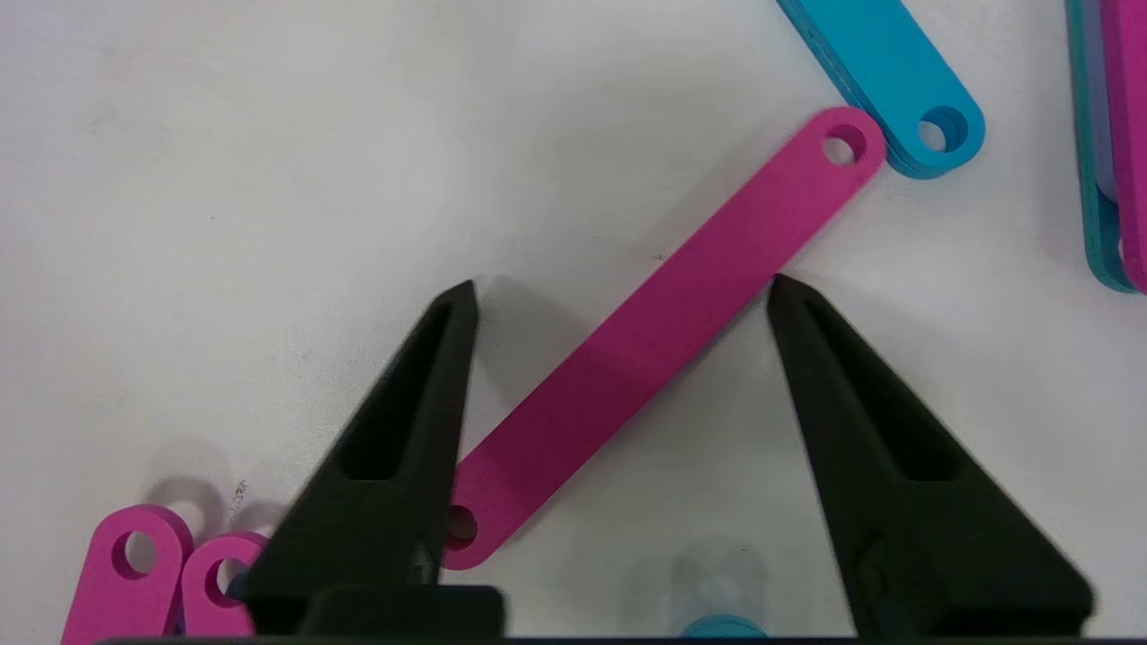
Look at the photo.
How long is the loose pink strip located at (664, 332), as best you can tell? Round it. 11 cm
Give your best guess for how wide the loose pink strip located at (664, 332) is. Round it. 2 cm
